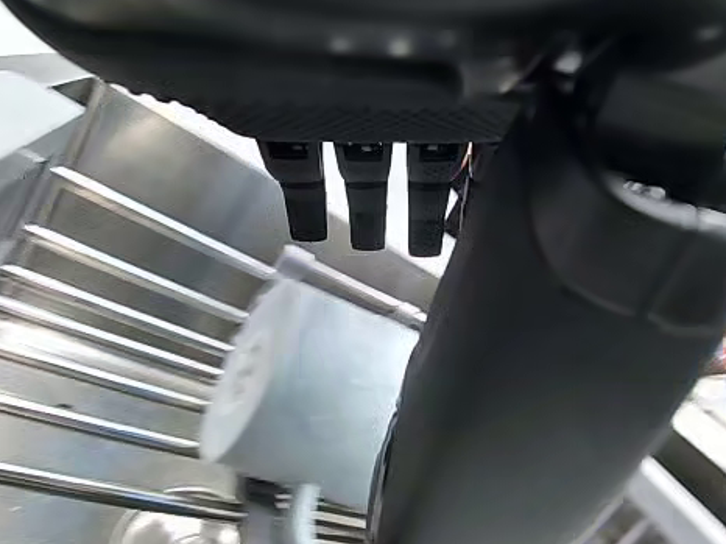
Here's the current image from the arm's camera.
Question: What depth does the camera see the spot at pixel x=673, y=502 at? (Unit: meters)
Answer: 0.246

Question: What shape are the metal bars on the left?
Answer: They are long, straight, thin rods running roughly parallel to each other.

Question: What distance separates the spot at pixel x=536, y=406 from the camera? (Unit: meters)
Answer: 0.060

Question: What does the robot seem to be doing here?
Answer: Handling an item on a rack

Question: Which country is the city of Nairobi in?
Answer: Kenya

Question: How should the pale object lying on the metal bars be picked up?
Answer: Grip it gently around its sides and lift it straight up so it doesn't catch on the bars.

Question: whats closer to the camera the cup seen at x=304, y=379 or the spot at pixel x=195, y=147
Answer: cup seen at x=304, y=379

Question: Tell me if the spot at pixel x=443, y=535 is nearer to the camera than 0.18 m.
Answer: yes

